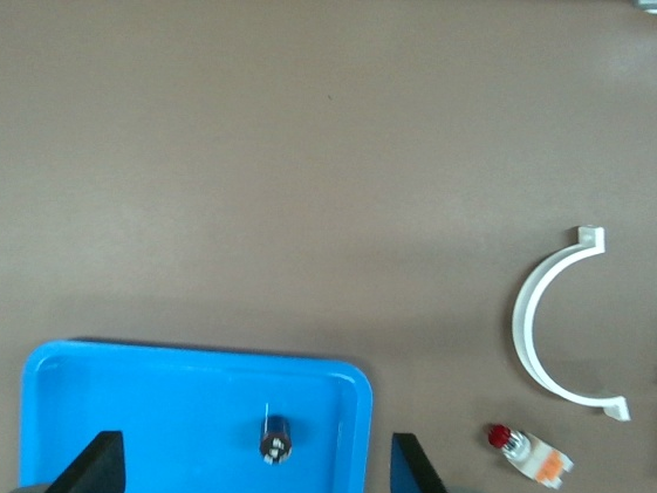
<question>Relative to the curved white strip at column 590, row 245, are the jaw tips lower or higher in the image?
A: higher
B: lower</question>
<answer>B</answer>
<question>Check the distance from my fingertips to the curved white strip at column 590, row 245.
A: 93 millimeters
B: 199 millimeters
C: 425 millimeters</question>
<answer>C</answer>
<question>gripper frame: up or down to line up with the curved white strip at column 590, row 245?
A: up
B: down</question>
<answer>A</answer>
